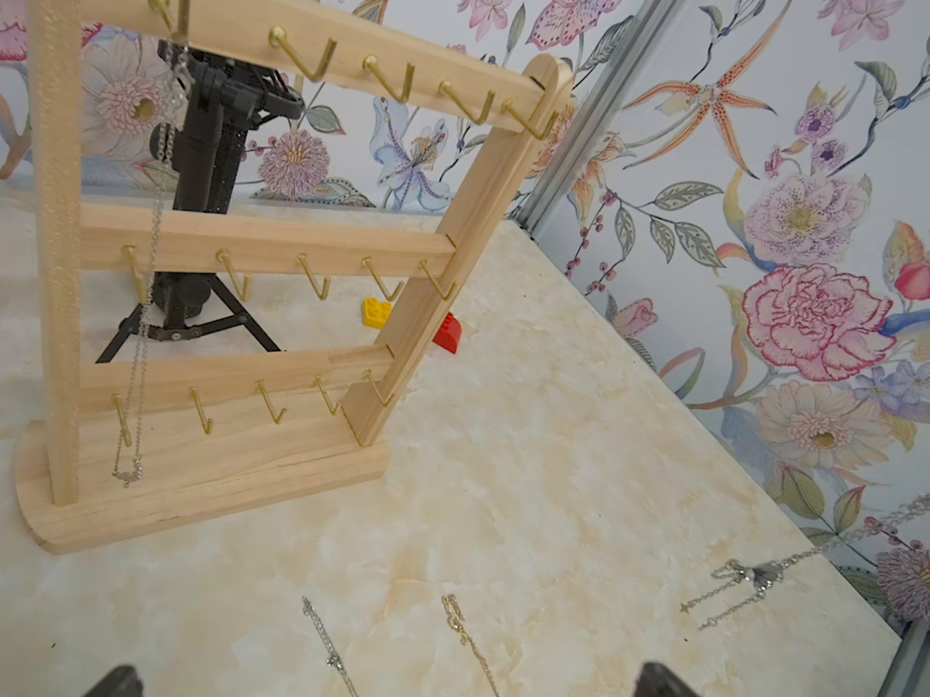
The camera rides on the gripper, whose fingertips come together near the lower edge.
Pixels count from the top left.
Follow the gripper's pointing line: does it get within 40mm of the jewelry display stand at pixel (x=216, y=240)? no
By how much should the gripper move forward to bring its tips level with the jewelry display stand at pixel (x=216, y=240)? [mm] 181mm
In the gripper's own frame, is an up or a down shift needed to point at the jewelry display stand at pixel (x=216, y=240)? up
